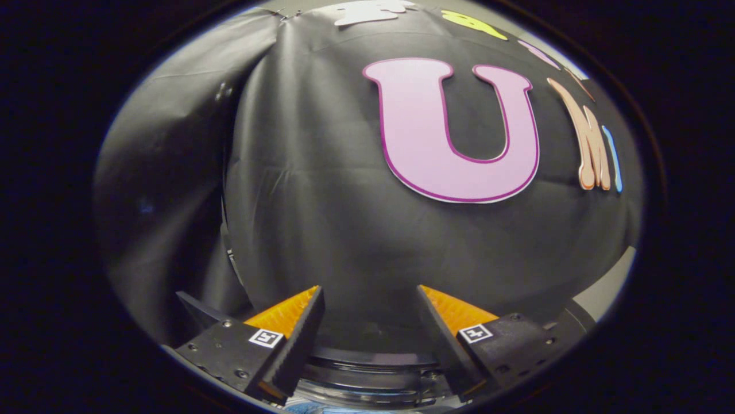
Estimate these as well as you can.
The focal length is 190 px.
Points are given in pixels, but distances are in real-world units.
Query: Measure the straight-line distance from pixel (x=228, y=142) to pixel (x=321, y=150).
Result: 0.189 m
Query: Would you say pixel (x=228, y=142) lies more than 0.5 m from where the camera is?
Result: Nope
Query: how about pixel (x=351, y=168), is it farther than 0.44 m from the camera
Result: Nope
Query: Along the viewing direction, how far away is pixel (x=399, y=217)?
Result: 0.271 m
